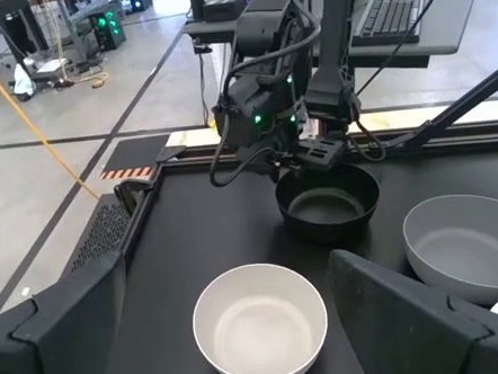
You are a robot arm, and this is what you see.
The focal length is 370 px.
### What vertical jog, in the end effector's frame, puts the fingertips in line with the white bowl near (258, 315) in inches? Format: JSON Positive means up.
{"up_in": -10.1}

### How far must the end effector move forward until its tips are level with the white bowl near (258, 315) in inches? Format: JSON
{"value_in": 12.7}

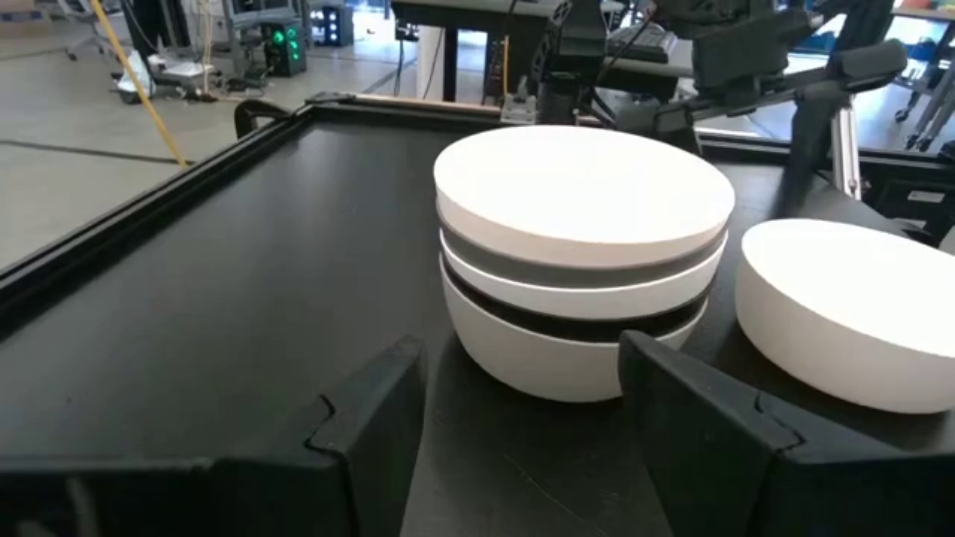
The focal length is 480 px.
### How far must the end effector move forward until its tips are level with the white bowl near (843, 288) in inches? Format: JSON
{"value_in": 9.6}

